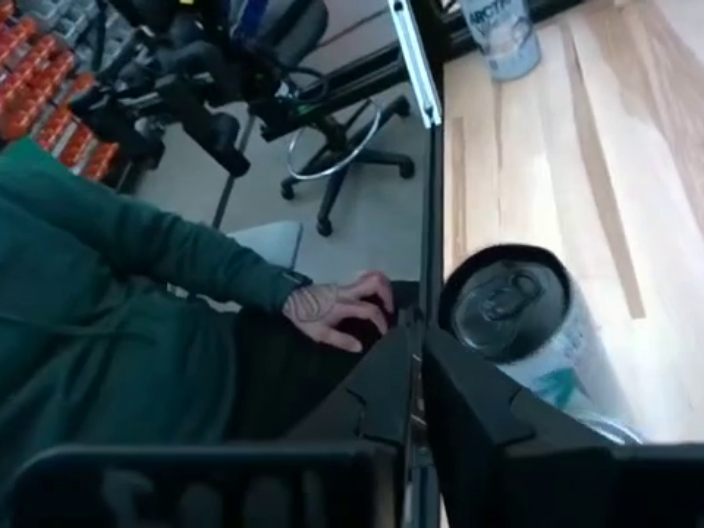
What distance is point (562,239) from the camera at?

Around 0.36 meters

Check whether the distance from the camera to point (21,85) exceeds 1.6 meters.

Yes

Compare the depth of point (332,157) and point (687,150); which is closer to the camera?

Point (687,150)

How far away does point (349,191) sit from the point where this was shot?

Around 1.99 meters

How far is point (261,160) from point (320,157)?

Around 0.66 meters

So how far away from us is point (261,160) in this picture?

Around 2.56 meters

